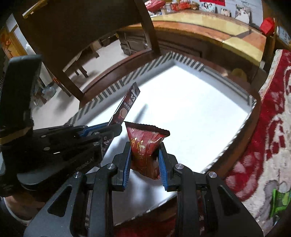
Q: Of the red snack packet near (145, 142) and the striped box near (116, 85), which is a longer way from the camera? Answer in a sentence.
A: The striped box sits farther back.
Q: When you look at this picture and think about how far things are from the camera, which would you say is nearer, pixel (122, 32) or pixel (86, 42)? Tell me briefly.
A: pixel (86, 42)
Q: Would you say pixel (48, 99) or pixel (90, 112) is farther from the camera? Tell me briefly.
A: Pixel (48, 99).
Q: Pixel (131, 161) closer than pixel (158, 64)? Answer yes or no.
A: Yes.
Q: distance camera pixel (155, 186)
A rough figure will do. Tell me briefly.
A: Depth: 14 cm.
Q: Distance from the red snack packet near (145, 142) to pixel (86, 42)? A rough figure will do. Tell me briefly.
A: 32 cm
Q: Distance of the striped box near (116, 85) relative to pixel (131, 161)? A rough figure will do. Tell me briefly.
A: Just about 17 cm.
